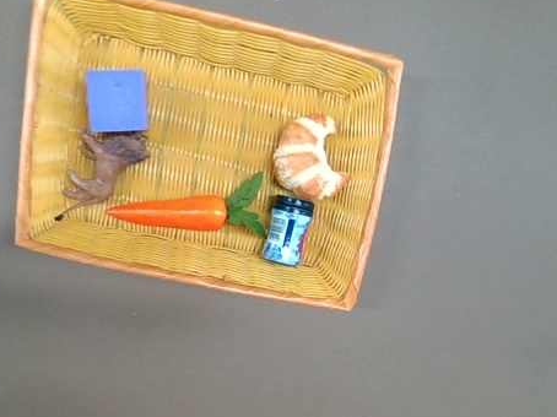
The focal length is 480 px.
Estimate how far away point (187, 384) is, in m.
0.62
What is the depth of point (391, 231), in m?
0.61
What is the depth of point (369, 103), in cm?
54.8
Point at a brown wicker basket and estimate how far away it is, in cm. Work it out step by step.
Position in the image: (230, 80)
Edges: (24, 111), (383, 184)
Size in pixels = √((383 - 24)² + (184 - 111)²) = 366 px
Actual size ≈ 39.4 cm
Distance = focal length · actual size / size in pixels = 480 · 39.4 / 366 = 51.7 cm
